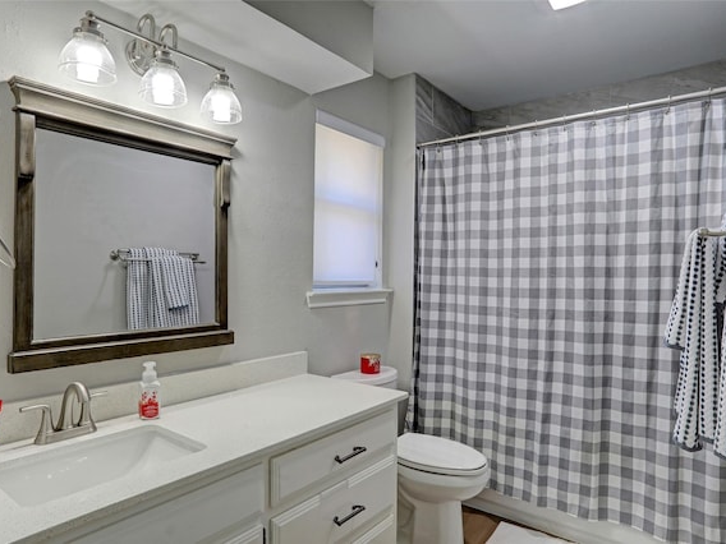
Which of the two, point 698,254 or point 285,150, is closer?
point 698,254

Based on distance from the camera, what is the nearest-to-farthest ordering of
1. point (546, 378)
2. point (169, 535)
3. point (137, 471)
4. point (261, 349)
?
point (169, 535), point (137, 471), point (261, 349), point (546, 378)

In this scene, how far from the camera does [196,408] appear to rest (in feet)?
5.01

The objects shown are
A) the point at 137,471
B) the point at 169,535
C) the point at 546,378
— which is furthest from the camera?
the point at 546,378

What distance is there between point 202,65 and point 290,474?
1.48 m

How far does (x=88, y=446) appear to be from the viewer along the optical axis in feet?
4.00

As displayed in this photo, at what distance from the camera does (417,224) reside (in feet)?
8.90

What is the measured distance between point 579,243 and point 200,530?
1990mm

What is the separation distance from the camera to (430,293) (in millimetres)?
2643

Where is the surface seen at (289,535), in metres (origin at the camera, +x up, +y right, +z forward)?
(-0.77, -0.21, 1.28)

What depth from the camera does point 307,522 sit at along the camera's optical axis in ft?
4.40

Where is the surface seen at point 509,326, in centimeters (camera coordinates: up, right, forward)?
(-29, 78, 237)

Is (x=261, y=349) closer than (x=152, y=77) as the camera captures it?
No

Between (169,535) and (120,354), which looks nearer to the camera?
(169,535)

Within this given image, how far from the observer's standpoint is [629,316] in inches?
81.4

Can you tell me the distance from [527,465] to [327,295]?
1359mm

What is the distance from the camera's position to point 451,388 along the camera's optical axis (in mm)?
2554

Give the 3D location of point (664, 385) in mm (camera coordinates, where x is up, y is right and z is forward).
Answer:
(-496, 1318, 1973)

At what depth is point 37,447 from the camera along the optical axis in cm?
117

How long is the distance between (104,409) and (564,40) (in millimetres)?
2606

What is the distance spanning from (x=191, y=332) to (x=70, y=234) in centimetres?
52

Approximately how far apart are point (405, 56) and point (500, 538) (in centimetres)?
256

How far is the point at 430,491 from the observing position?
1.93 m
